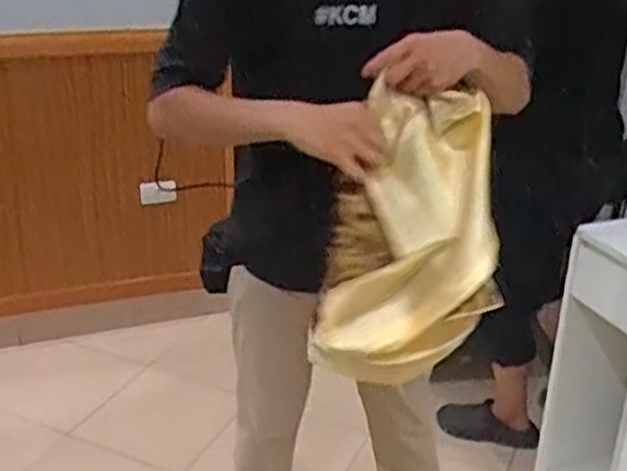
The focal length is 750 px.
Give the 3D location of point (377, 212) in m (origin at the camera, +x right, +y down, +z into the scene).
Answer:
(0.086, -0.031, 1.013)

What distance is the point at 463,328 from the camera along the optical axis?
3.307 ft

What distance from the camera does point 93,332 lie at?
7.332ft

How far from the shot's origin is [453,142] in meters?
0.994

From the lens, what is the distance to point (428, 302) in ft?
3.244

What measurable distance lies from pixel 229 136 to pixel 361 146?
31.6 cm

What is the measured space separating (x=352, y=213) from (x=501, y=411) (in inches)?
45.07

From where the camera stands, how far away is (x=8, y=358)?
209.9 cm

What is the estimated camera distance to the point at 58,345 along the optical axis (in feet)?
7.085

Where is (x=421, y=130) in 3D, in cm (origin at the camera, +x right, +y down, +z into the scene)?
(14.3, -13.8, 99.6)

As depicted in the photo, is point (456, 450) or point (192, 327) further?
point (192, 327)

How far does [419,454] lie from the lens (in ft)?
5.078

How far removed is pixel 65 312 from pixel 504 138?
1378 millimetres

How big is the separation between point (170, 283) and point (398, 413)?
1.097 metres

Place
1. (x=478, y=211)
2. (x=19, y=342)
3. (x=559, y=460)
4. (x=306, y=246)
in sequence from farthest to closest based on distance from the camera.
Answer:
(x=19, y=342), (x=559, y=460), (x=306, y=246), (x=478, y=211)

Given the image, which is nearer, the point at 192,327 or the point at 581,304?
the point at 581,304

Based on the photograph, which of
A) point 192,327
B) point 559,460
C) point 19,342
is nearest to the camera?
point 559,460

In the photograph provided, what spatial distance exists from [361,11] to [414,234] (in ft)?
1.042

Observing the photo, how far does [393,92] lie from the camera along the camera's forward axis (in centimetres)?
96.6

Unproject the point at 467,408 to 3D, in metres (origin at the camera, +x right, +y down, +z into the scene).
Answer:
(0.406, 0.453, 1.988)

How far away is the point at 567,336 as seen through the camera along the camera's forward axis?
63.21 inches

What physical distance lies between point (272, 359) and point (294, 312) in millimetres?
114

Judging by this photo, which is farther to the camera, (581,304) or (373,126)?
(581,304)
